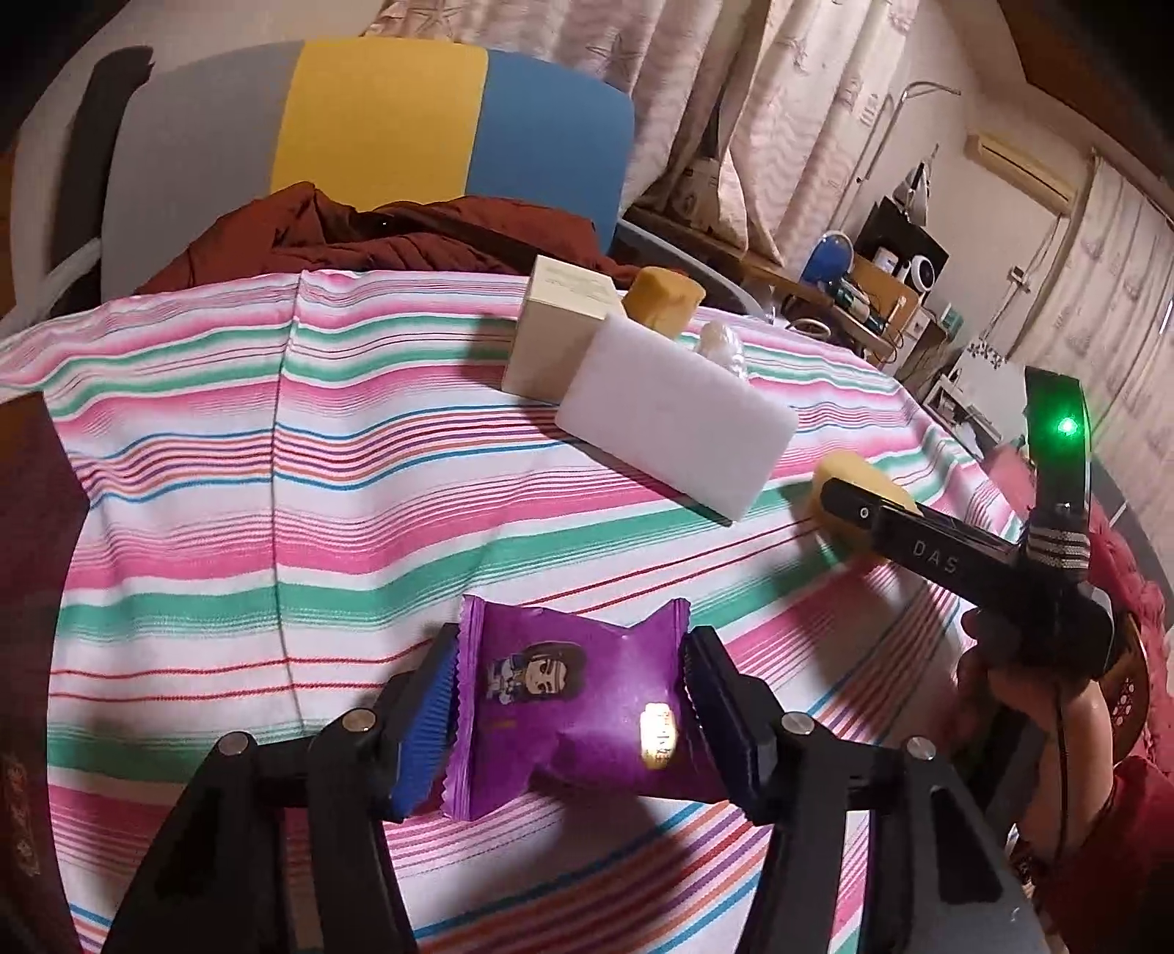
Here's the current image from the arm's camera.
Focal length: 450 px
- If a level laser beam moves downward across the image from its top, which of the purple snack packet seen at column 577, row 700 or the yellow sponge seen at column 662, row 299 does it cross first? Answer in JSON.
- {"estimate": "the yellow sponge"}
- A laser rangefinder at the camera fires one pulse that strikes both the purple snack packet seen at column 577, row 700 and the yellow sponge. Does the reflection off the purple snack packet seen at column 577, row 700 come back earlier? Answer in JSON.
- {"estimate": "yes"}
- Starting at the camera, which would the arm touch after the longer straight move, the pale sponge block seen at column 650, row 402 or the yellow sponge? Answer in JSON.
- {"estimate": "the yellow sponge"}
